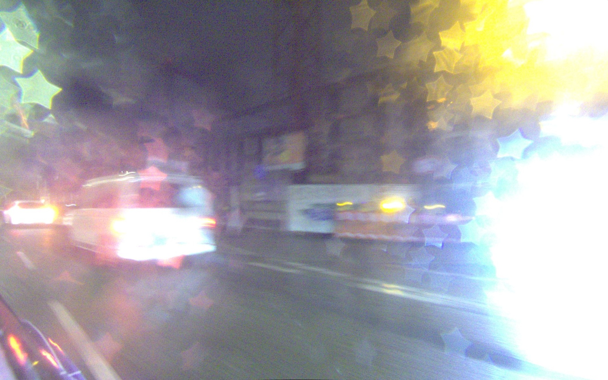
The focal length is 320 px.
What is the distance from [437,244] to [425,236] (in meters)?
0.44

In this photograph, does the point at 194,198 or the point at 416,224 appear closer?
the point at 194,198

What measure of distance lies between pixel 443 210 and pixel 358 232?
9.25 feet

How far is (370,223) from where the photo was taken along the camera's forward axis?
35.6 feet

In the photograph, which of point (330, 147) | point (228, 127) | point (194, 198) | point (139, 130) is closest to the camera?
point (194, 198)

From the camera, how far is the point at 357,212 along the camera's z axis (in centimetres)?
1102

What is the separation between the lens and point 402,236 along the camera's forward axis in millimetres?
10422

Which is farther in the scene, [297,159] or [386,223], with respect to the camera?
[297,159]

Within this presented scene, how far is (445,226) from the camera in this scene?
10.2 meters

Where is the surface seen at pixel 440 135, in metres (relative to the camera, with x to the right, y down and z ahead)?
(8.03, -2.97, 17.89)

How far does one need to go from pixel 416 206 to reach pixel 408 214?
41 centimetres

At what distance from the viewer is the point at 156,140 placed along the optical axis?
133 feet

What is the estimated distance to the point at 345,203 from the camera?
36.9 feet

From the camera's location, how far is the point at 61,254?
326 inches

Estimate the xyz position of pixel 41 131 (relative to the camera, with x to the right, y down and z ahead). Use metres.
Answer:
(-29.39, -6.40, 36.07)

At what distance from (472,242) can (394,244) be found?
93.4 inches

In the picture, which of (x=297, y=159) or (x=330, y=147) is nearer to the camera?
(x=297, y=159)

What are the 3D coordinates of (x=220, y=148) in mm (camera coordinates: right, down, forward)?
(-8361, -4212, 33735)

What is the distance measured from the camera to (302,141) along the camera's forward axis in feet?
55.5

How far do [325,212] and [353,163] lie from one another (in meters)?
10.5

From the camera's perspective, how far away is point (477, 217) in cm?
984

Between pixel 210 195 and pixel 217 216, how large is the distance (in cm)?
45

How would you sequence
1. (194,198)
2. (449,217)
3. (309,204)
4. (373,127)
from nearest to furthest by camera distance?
(194,198) < (449,217) < (309,204) < (373,127)
